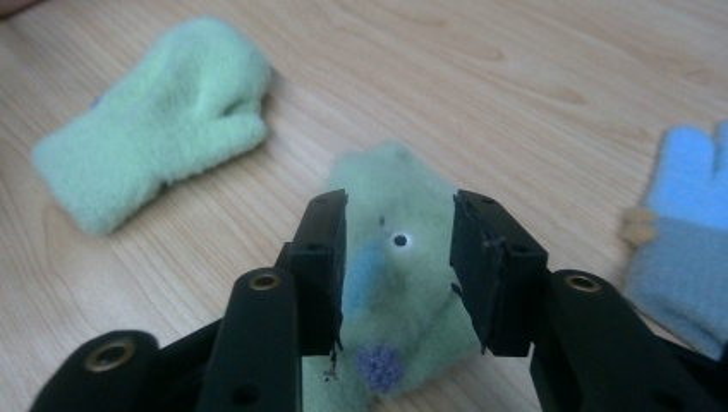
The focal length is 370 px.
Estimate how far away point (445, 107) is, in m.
0.195
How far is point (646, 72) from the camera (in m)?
0.205
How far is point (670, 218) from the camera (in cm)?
15.3
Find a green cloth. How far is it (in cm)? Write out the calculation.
Position in the image: (175, 119)
Edge pixels: (68, 210), (257, 50)
Span in pixels = √((257 - 68)² + (210 - 50)²) = 248 px
True span ≈ 10.8 cm
Depth = focal length × true span / span in pixels = 370 × 10.8 / 248 = 16.1 cm
